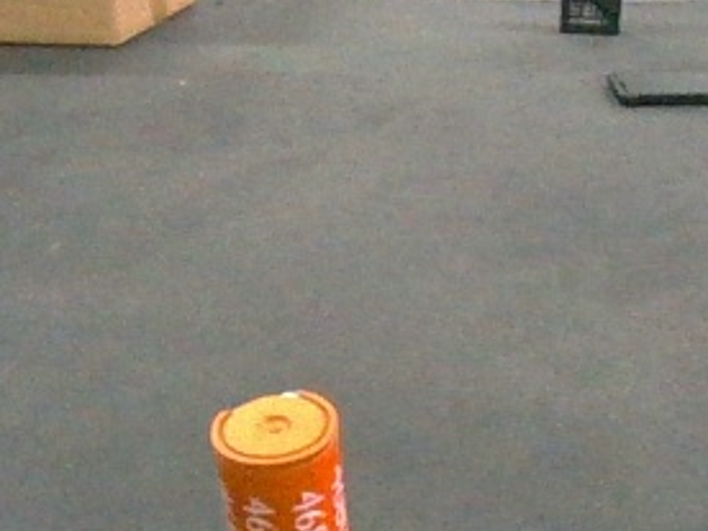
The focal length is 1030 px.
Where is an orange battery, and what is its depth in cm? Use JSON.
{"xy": [283, 509], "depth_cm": 36.3}
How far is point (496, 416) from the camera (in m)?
0.524
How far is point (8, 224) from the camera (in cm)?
73.1
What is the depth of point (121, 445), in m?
0.497
